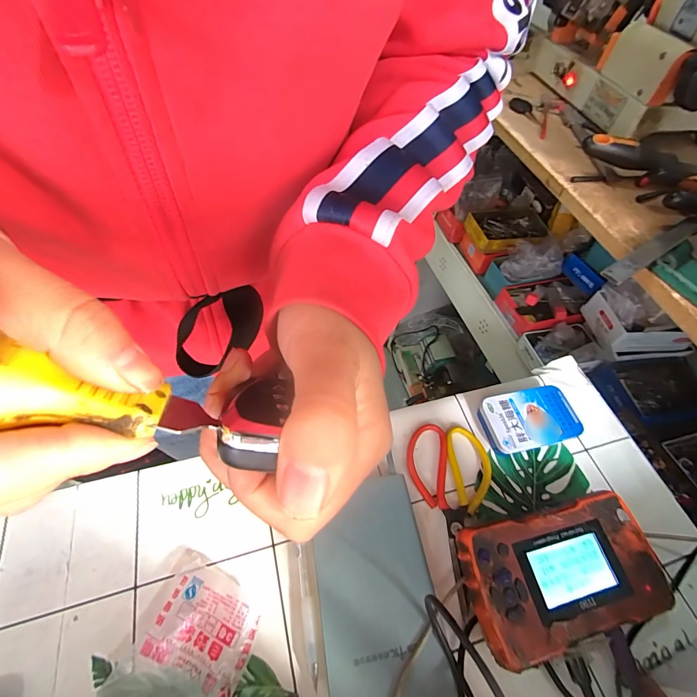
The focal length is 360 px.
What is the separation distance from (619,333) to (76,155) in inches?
27.32

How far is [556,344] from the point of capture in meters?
0.626

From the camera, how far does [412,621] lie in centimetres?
29.7

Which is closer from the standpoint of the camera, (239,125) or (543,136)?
(239,125)

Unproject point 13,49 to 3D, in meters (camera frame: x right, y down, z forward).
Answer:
(-0.083, -0.074, 0.089)

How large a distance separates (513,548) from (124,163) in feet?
1.192

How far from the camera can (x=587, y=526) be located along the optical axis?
1.064 ft

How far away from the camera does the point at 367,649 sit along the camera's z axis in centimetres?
28.6

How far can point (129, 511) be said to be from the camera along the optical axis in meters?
0.344

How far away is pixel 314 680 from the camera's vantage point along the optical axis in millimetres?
281

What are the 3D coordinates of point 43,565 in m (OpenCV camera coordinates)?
(-0.266, 0.189, 0.315)

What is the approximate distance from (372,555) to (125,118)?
0.346 metres

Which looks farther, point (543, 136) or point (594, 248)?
point (594, 248)

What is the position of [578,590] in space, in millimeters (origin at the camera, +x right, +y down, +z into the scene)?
(190, 200, 299)

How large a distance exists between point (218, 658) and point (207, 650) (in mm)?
10

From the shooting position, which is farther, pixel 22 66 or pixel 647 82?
pixel 647 82

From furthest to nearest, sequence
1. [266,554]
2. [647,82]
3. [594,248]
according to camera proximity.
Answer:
[594,248] > [647,82] > [266,554]

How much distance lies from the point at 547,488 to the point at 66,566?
0.466m

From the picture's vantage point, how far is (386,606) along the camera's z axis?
0.303 metres

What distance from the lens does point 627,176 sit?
0.455 meters

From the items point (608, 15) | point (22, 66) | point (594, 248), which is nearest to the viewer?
point (22, 66)

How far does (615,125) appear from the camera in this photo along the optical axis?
492 millimetres
